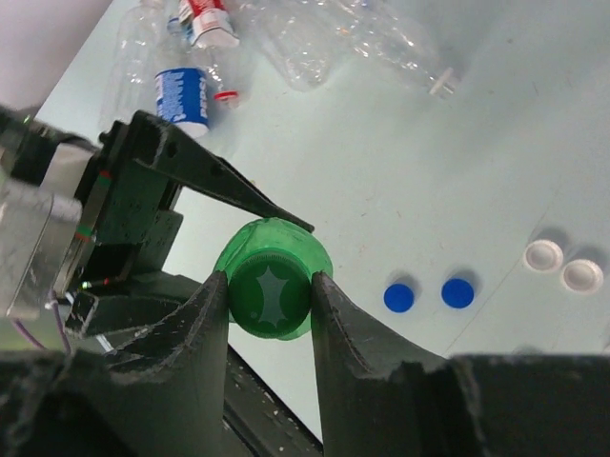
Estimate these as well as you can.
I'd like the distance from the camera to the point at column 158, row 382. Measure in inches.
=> about 2 in
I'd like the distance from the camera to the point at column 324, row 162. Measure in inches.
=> about 19 in
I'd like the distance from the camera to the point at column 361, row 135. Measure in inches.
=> about 19 in
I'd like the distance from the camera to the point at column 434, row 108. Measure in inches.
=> about 18 in
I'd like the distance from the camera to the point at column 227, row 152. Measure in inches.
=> about 21 in
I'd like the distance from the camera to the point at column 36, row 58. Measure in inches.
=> about 25 in
